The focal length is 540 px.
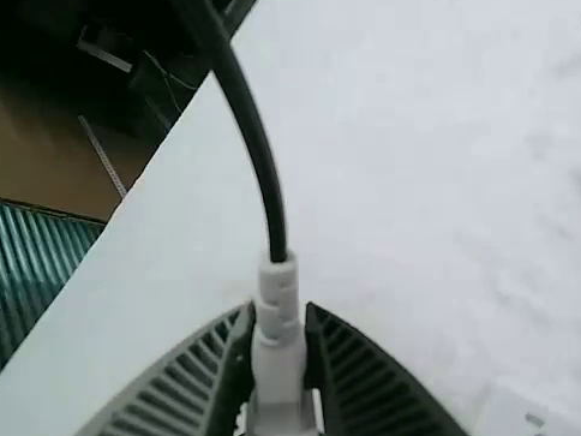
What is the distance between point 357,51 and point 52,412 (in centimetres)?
39.6

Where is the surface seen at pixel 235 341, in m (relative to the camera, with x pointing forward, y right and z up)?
(0.113, -0.011, -0.026)

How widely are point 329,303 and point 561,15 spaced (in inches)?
7.45

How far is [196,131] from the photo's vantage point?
1.381 feet

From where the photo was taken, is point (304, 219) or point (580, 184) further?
point (304, 219)

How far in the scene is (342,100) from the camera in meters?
0.34

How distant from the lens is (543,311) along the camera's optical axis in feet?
0.79

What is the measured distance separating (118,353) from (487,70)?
0.34 meters

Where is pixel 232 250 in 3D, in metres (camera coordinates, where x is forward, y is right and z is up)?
(0.373, -0.040, -0.022)

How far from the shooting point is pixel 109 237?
470mm

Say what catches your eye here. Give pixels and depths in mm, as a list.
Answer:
- white two-prong plug (277,384): 117 mm
- white outlet socket (531,434): 232 mm

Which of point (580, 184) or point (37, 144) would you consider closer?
point (580, 184)

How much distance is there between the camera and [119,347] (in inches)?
17.08

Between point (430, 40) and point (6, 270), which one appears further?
point (6, 270)

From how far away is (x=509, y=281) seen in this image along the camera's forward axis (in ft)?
0.83

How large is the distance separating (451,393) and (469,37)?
0.596 feet

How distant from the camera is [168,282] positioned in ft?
1.35

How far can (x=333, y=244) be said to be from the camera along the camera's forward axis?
0.32 metres
